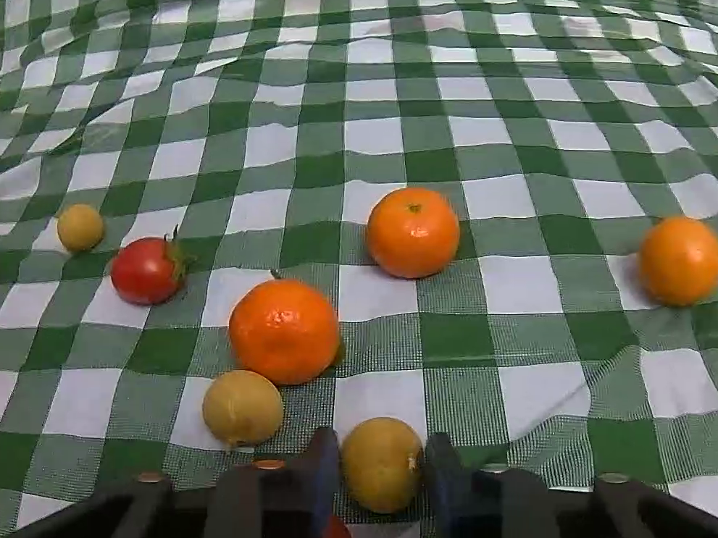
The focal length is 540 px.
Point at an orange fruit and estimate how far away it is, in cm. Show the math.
Location: (411, 229)
Endpoints: (366, 233), (458, 233)
Size in the image = 458 - 366 = 92 px
True size ≈ 3.9 cm
Distance from the camera = focal length * true size / size in the image = 540 * 3.9 / 92 = 22.9 cm
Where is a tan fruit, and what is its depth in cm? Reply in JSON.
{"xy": [380, 451], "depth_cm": 14.0}
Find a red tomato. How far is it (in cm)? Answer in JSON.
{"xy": [145, 268], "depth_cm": 22.5}
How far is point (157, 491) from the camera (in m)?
0.085
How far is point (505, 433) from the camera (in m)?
0.185
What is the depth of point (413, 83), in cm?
34.6
